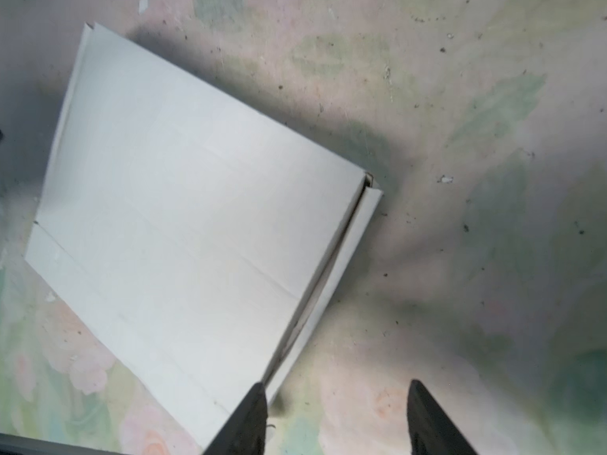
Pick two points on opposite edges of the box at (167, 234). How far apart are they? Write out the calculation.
Physical span ~ 16.0 cm
Edges: (106, 346), (241, 102)
Span in pixels = sqrt((241 - 106)**2 + (346 - 102)**2) = 279 px
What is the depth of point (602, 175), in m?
0.11
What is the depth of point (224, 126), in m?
0.13
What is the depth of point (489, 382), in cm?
12.4
